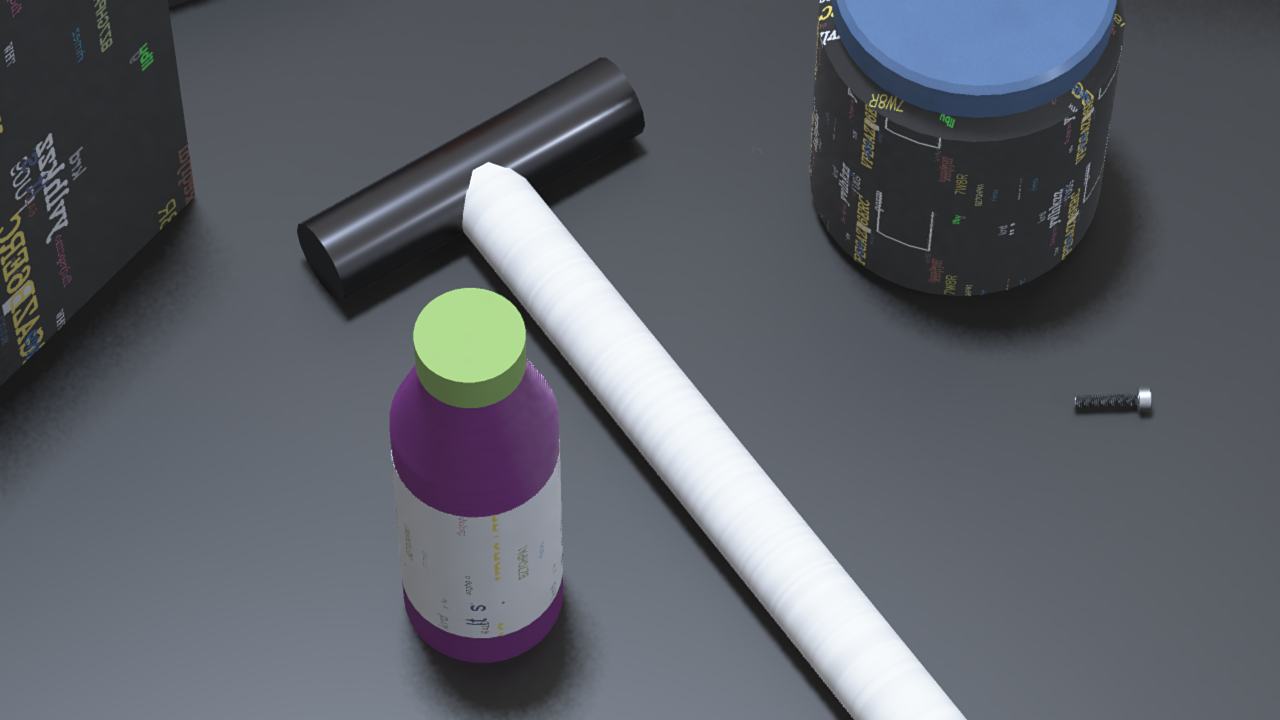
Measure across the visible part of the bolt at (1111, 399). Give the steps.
Physical size ≈ 2.3 cm
Opposite edges: (1074, 399), (1151, 399)
Size in the image = 1151 − 1074 = 77 px
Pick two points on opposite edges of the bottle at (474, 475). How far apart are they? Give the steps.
Physical size ≈ 4.6 cm
Opposite edges: (393, 478), (560, 472)
Size in the image = √((560 − 393)² + (478 − 472)²) = 167 px
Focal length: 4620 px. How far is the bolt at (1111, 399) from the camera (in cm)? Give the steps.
Distance from the camera = focal length × physical size / size in the image = 4620 × 2.3 / 77 = 138.0 cm
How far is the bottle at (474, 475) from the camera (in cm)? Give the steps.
Distance from the camera = focal length × physical size / size in the image = 4620 × 4.6 / 167 = 127.3 cm
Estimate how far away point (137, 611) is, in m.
1.349
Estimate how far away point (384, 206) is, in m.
1.393
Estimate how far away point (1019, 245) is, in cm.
138.3
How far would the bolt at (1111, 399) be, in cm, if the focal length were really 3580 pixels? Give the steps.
Distance from the camera = focal length × physical size / size in the image = 3580 × 2.3 / 77 = 106.9 cm
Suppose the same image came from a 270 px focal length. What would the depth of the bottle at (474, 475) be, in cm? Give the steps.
Distance from the camera = focal length × physical size / size in the image = 270 × 4.6 / 167 = 7.4 cm
